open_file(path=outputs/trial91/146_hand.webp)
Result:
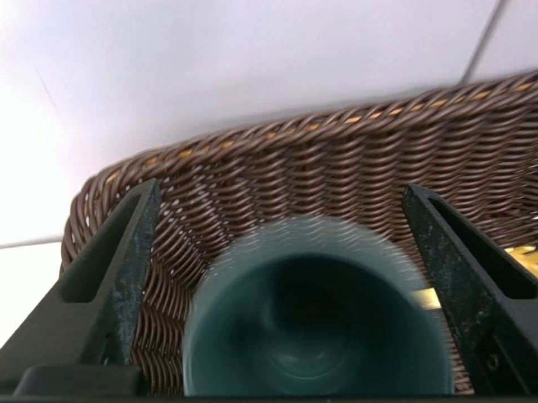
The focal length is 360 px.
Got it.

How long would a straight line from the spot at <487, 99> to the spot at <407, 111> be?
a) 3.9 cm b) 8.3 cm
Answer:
a) 3.9 cm
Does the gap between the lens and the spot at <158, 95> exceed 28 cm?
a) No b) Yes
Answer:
a) No
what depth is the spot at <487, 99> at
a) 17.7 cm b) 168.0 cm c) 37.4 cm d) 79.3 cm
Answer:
a) 17.7 cm
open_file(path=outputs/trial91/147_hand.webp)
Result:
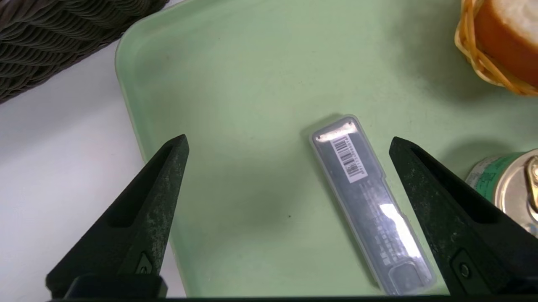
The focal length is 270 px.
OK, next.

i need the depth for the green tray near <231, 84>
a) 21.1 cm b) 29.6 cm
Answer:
a) 21.1 cm
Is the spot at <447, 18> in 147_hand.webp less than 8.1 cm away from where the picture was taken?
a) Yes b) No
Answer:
b) No
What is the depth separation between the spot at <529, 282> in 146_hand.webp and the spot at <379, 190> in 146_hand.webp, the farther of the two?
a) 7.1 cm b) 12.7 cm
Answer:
b) 12.7 cm
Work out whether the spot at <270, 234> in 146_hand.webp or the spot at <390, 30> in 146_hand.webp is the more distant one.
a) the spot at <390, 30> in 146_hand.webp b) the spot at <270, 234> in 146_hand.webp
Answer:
b) the spot at <270, 234> in 146_hand.webp
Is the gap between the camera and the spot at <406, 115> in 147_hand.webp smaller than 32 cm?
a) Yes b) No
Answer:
a) Yes
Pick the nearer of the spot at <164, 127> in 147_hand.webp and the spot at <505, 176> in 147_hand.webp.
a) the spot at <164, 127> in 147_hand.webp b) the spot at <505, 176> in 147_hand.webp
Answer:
b) the spot at <505, 176> in 147_hand.webp
